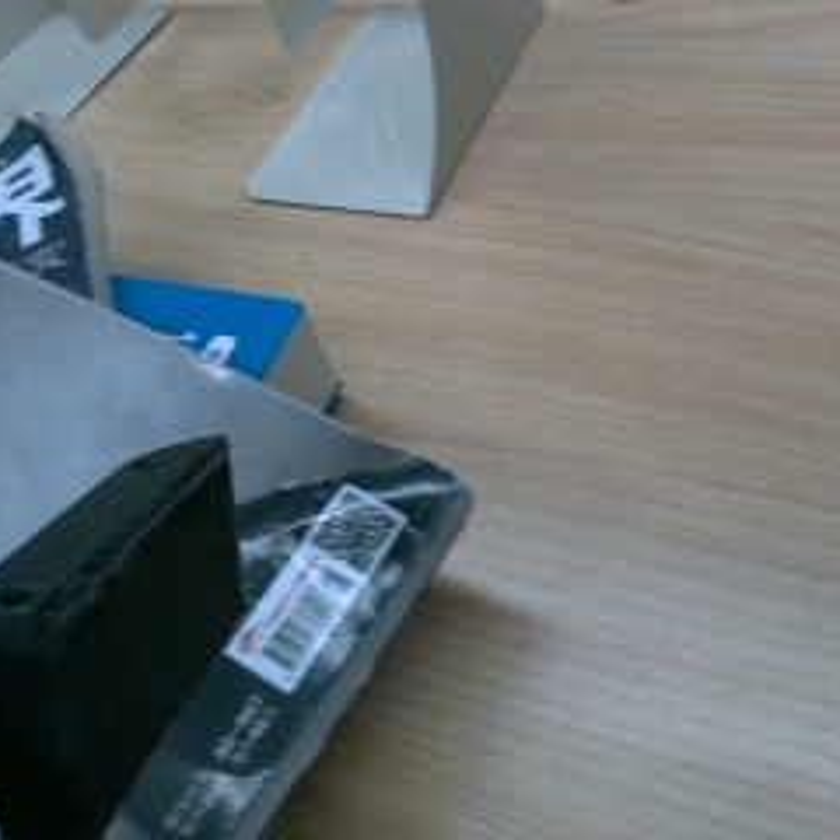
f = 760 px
the barcode sticker at [274, 645] est. width:
0.6 in
measured depth of the barcode sticker at [274, 645]:
5.4 in
true length of the barcode sticker at [274, 645]:
1.5 in
